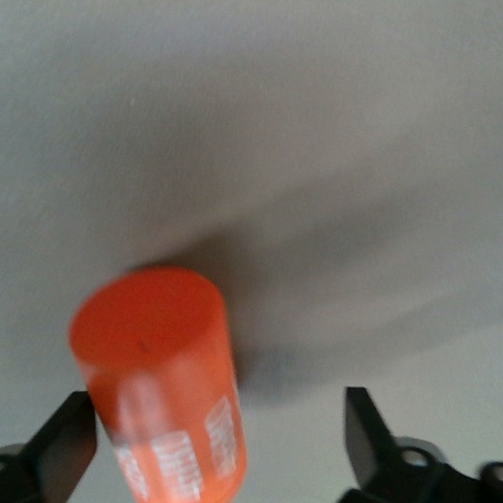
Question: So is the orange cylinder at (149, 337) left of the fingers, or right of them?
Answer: Left, no doubt.

